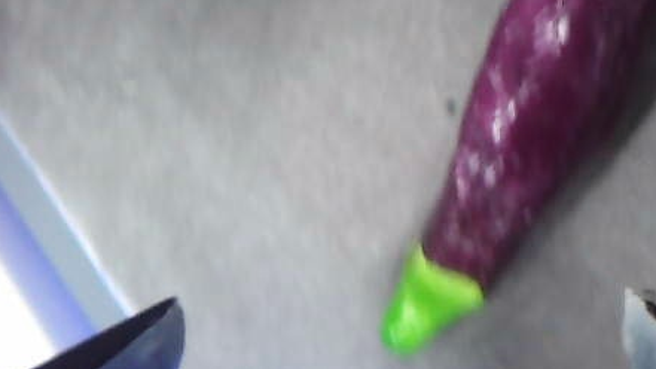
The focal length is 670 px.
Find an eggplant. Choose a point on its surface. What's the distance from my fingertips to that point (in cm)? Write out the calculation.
Where the fingertips would meet: at (411, 314), depth: about 13.4 cm
Eggplant: at (579, 39), depth: about 14.6 cm
Ahead = object depth - fingertip depth = 14.6 - 13.4 = 1.2 cm
Right of the fingertips: about 3.6 cm
Down from the fingertips: about -5.7 cm
Total distance = sqrt(ahead^2 + right^2 + down^2) = sqrt(1.2^2 + 3.6^2 + (-5.7)^2) = 6.8 cm
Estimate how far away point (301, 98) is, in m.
0.192
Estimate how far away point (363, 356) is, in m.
0.184
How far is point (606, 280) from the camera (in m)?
0.169
